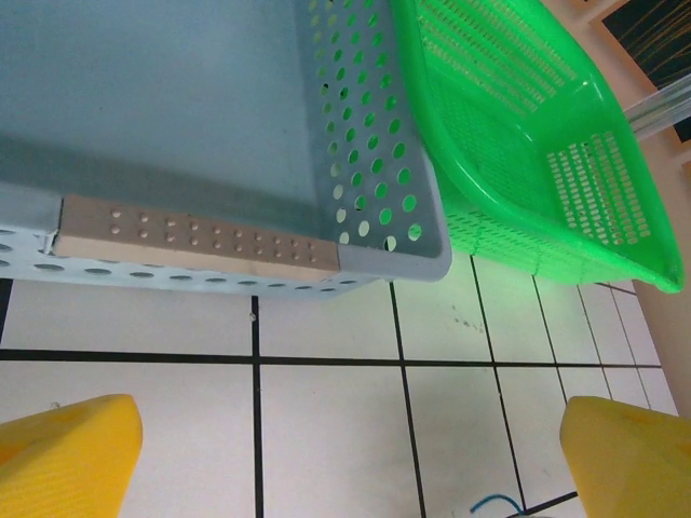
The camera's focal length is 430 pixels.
<question>Of the point at x=127, y=186 and the point at x=652, y=24, which sits deeper in the scene?
A. the point at x=127, y=186 B. the point at x=652, y=24</question>
<answer>B</answer>
<question>Work out how far the point at x=425, y=461 is from the camera's viewpoint.
A. 24.8 centimetres B. 13.0 centimetres</question>
<answer>A</answer>
<question>Distance of the point at x=425, y=461 relative to the point at x=523, y=423?
A. 11.4 centimetres B. 7.3 centimetres C. 4.7 centimetres</question>
<answer>A</answer>
<question>how far away is the point at x=652, y=24 from the point at x=646, y=366
A. 11.7 centimetres B. 42.8 centimetres C. 22.4 centimetres</question>
<answer>B</answer>
<question>Let me know the depth of the point at x=326, y=223.
A. 3.1 centimetres B. 24.8 centimetres C. 12.4 centimetres D. 6.2 centimetres</question>
<answer>B</answer>
<question>Which of the point at x=375, y=424 and the point at x=523, y=423 is at the front, depth-wise?
A. the point at x=375, y=424 B. the point at x=523, y=423</question>
<answer>A</answer>
